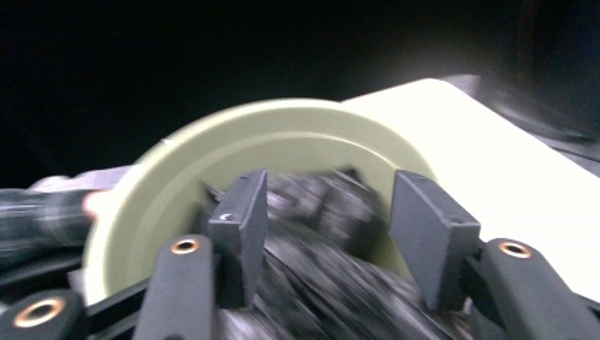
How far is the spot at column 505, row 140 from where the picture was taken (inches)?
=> Close to 18.9 inches.
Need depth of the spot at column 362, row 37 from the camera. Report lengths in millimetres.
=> 1184 millimetres from the camera.
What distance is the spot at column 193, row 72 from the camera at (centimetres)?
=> Estimated at 108.5 centimetres.
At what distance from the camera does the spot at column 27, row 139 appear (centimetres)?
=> 107.9 centimetres or so.
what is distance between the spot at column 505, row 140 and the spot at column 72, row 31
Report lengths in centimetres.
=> Just about 114.7 centimetres.
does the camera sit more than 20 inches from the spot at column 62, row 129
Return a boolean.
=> True
